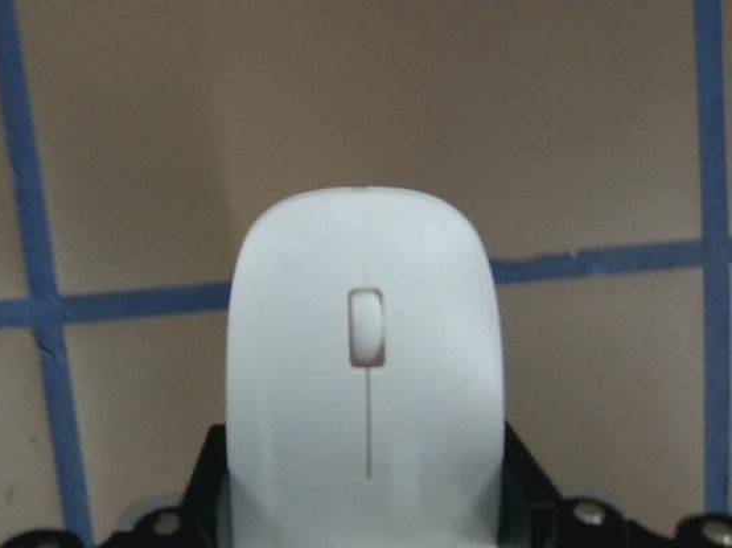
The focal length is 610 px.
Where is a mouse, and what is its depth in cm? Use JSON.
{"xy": [366, 355], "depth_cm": 13.3}
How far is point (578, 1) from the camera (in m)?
0.218
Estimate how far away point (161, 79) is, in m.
0.214
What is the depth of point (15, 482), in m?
0.228
